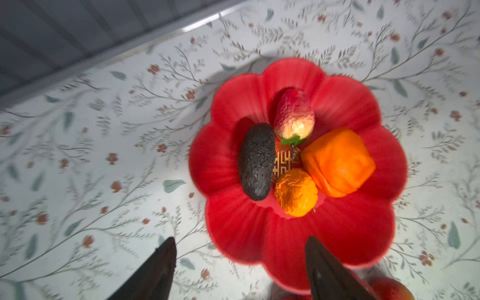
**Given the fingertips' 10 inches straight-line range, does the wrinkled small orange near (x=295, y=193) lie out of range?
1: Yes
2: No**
2

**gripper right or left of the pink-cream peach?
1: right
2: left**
2

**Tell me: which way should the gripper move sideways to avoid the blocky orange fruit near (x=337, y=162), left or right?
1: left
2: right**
1

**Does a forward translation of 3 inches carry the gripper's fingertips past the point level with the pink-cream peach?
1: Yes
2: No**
2

